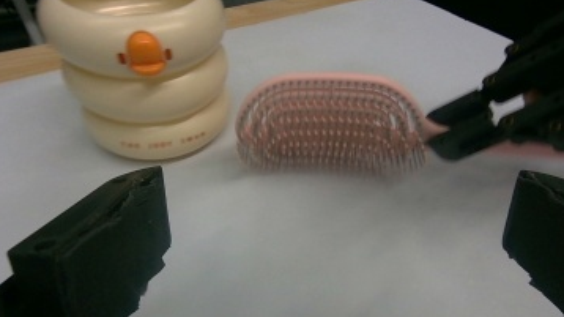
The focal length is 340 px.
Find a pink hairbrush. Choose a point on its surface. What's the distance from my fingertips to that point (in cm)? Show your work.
Where the fingertips would meet: pixel (333, 192), depth: about 11.4 cm
Pink hairbrush: pixel (333, 122), depth: about 21.9 cm
Forward = object depth - fingertip depth = 21.9 - 11.4 = 10.5 cm
Right of the fingertips: about 0.9 cm
Down from the fingertips: about -3.8 cm
Distance = sqrt(forward^2 + right^2 + down^2) = sqrt(10.5^2 + 0.9^2 + (-3.8)^2) = 11.2 cm
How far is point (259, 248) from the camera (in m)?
0.201
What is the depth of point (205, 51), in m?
0.201
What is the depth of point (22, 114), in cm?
25.9
